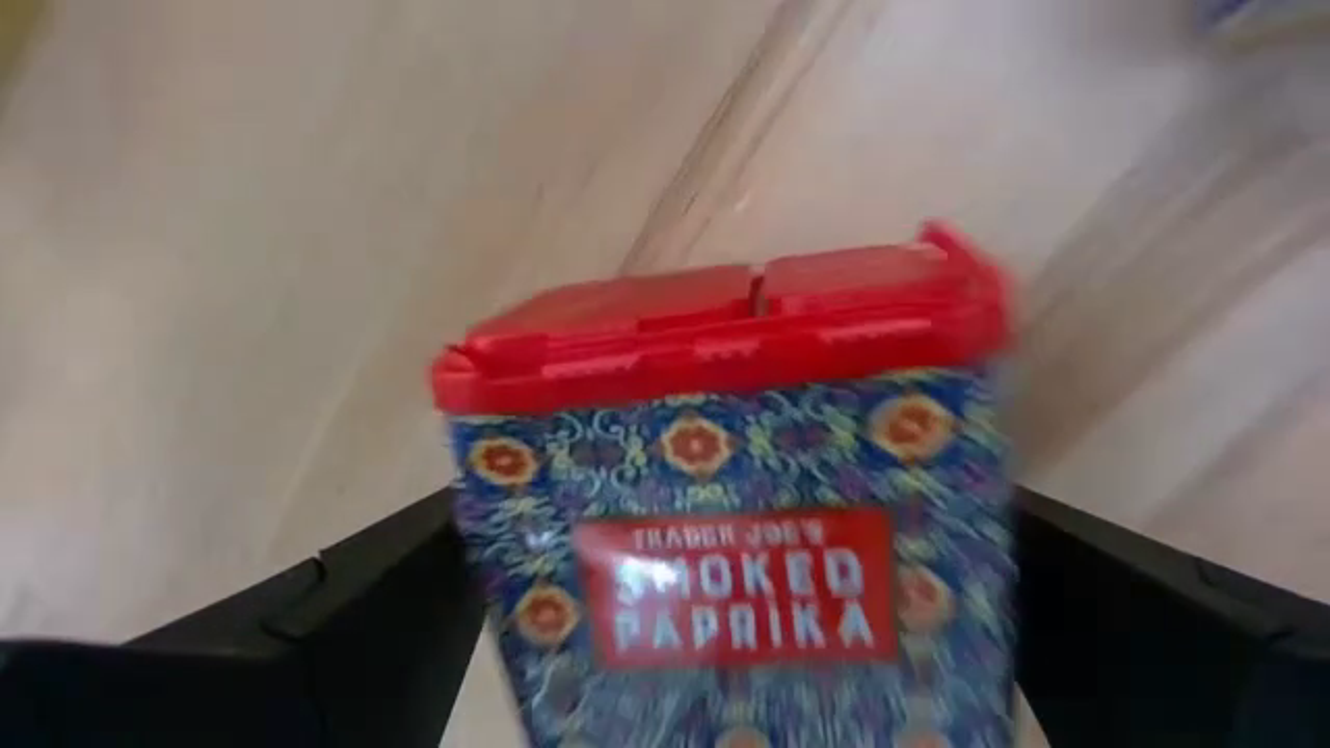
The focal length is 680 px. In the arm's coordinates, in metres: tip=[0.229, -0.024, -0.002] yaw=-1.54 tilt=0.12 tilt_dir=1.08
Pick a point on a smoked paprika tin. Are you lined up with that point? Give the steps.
Smoked paprika tin: at (728, 562)
Spot straight below the gripper: (733, 498)
Error right in the picture ≈ 0.000 m
Error up in the picture ≈ 0.007 m (as if seen from straight overhead; perspective puts the point's pixel below the landing spot)
Picture right, in the arm's axes = (cos(yaw), sin(yaw)) = (cos(-1.54), sin(-1.54)) = (0.031, -1.000)
Picture up, in the arm's axes = (-sin(yaw), cos(yaw)) = (1.000, 0.031)
Move = error right × picture right + error up × picture up = 0.000 × (0.031, -1.000) + 0.007 × (1.000, 0.031) = (0.007, 0.000) m
New position = tip + move = (0.229, -0.024) + (0.007, 0.000) = (0.236, -0.024) m
Length of the move = √(0.007² + 0.000²) = 0.007 m
Lined up (within 0.02 m)? 0.007 < 0.02, so yes
